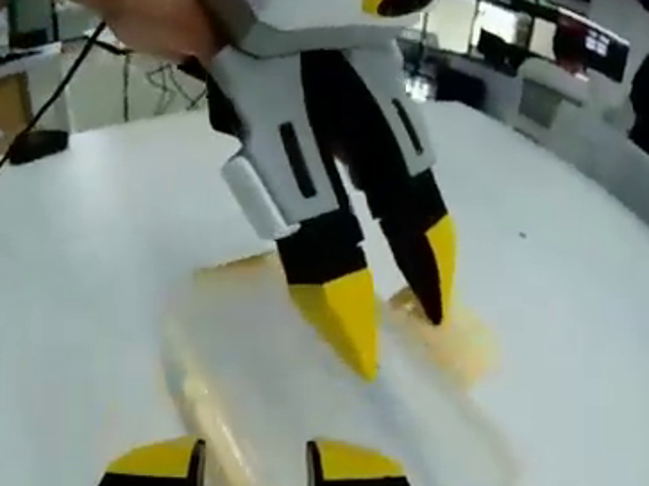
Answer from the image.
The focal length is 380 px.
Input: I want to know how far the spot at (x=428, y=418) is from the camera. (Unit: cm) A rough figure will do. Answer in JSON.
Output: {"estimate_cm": 22}
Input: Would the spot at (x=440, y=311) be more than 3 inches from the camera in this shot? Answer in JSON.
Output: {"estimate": true}
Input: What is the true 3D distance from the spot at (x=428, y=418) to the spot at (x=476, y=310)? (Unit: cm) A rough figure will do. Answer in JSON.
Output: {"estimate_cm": 13}
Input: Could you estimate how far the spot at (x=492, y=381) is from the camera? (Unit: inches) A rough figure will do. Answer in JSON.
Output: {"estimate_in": 10}
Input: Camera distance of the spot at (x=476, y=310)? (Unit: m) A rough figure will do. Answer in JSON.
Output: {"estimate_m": 0.31}
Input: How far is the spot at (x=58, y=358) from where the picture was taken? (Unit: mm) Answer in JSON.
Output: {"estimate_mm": 195}
